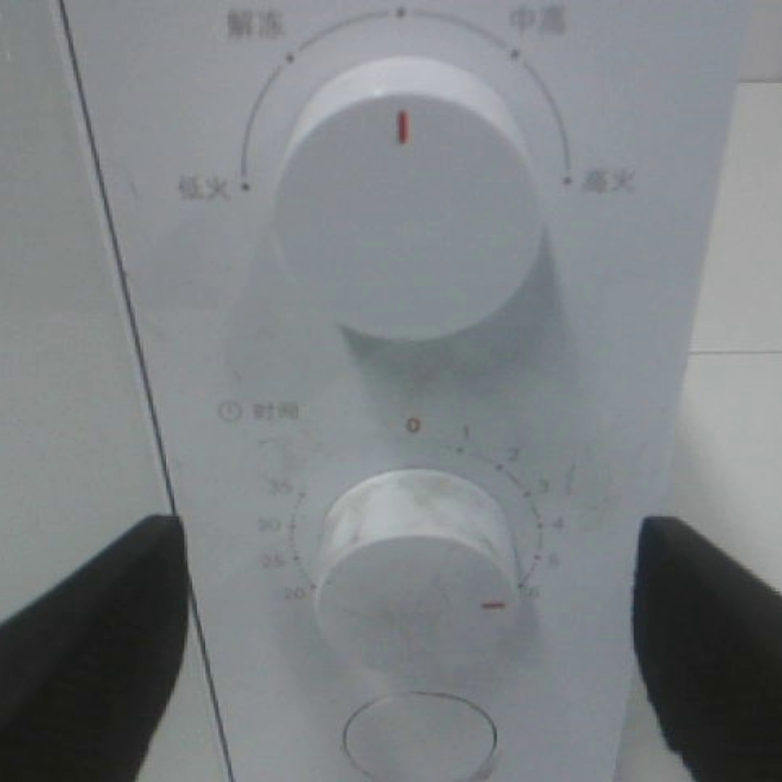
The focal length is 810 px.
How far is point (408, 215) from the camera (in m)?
0.12
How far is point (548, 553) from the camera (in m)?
0.17
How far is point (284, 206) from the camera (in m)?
0.12
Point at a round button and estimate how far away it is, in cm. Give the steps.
Pixel: (419, 740)
Edges: (344, 736), (496, 736)
Size in the image = 496 - 344 = 152 px
Actual size ≈ 3.7 cm
Depth = focal length * actual size / size in the image = 810 * 3.7 / 152 = 19.7 cm
